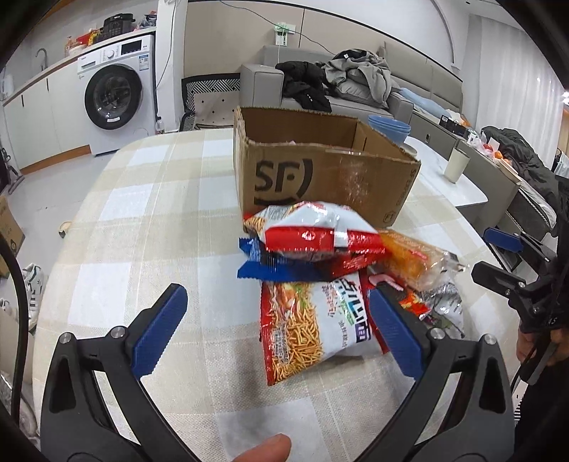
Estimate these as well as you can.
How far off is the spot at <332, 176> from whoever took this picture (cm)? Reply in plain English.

Roughly 20.3 cm from the viewpoint.

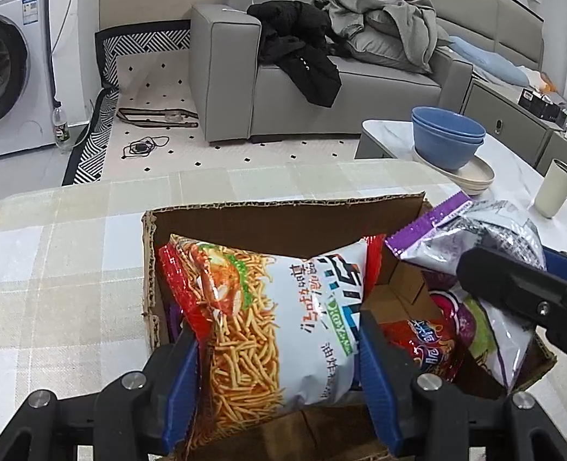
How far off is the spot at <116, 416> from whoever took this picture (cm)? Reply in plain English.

Roughly 6.4 cm from the viewpoint.

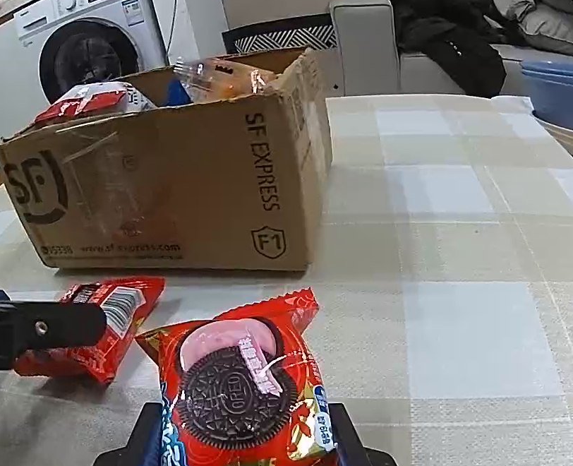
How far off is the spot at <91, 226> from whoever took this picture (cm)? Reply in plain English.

Roughly 24.8 cm from the viewpoint.

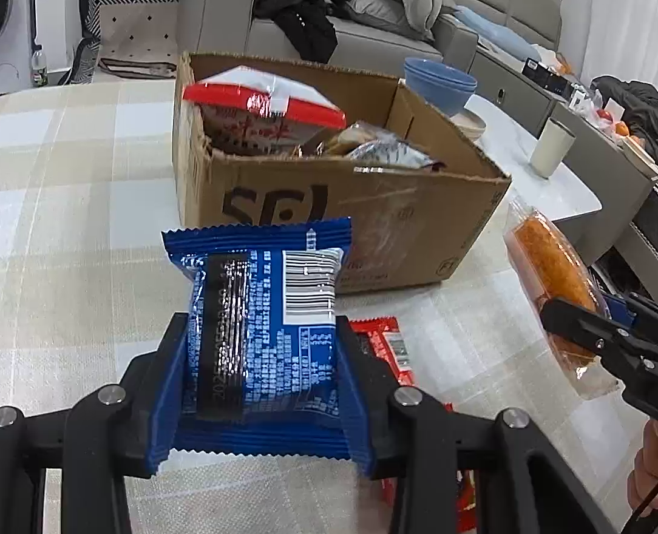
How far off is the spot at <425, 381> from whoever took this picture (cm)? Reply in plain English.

Roughly 22.9 cm from the viewpoint.

